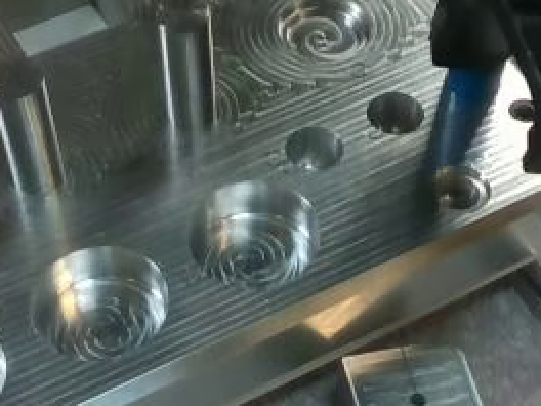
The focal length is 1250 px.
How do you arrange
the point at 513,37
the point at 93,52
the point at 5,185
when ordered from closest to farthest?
the point at 513,37 → the point at 5,185 → the point at 93,52

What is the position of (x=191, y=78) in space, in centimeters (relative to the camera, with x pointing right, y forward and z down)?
(-2.5, 39.5, -3.9)

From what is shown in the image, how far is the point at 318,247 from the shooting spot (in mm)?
381

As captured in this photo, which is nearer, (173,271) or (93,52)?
(173,271)

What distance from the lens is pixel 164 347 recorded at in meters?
0.359

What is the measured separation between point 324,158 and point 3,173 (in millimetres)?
103

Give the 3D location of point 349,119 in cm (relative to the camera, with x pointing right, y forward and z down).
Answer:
(2.6, 41.3, -2.7)

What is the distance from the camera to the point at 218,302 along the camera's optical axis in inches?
14.52

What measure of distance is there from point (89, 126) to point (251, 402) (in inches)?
4.15

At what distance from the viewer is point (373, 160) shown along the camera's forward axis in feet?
1.317

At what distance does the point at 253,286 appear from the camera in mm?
374

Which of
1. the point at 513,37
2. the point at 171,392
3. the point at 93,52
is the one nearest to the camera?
the point at 513,37

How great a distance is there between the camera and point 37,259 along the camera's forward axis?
0.378 meters

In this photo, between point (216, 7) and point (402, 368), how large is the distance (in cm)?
14.6

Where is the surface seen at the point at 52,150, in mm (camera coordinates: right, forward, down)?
(-67, 385, -16)

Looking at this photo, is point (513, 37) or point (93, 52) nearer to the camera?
point (513, 37)

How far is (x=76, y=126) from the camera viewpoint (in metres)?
0.410

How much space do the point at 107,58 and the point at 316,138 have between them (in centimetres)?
7.9

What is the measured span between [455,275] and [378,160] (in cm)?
4.5

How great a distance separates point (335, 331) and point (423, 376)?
31 millimetres

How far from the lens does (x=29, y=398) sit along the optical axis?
0.348 m

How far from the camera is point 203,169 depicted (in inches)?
15.71
